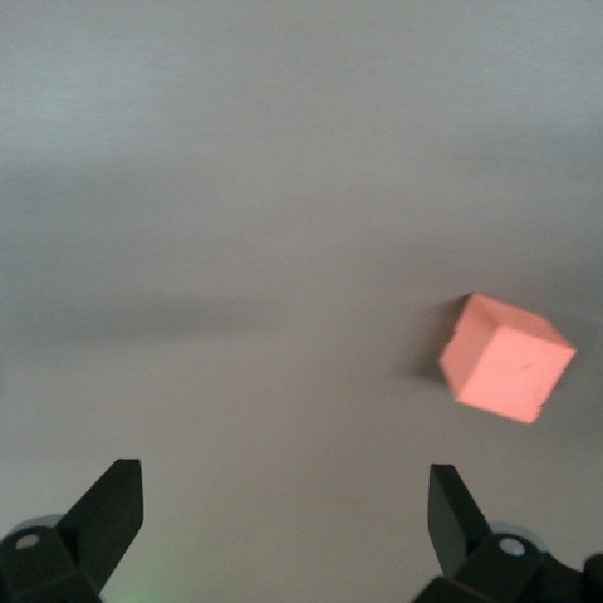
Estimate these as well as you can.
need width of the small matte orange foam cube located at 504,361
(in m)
approx. 0.077 metres
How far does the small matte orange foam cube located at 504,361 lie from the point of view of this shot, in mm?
approx. 328 millimetres
